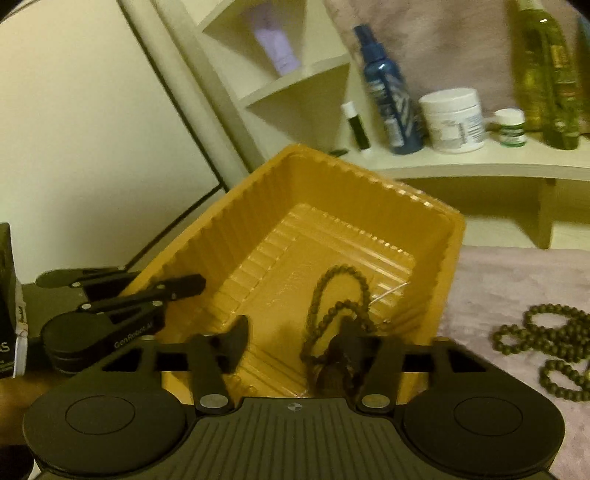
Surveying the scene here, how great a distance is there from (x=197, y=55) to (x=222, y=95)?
0.098 m

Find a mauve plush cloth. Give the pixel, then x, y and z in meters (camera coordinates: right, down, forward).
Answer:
(516, 281), at (0.203, 0.023, 0.191)

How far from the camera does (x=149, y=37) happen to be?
357 mm

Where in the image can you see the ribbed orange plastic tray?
(448, 236)

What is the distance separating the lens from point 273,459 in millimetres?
40

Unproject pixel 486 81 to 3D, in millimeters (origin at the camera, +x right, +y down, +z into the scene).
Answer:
(198, -178, 189)

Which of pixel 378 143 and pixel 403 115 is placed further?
pixel 378 143

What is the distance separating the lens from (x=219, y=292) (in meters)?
0.252

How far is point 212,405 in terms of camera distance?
0.055 m

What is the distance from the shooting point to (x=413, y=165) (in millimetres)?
249

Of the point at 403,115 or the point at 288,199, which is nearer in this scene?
the point at 403,115

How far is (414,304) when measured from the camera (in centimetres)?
21.1

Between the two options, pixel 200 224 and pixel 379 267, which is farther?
pixel 379 267

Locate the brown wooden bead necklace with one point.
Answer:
(341, 295)

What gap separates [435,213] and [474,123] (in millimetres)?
100

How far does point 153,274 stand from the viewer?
0.192 m

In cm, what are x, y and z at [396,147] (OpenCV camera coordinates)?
(11.2, -11.7, 27.1)

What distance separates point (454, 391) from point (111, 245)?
50.2 cm

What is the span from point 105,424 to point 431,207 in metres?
0.281

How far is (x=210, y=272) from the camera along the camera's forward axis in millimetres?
241
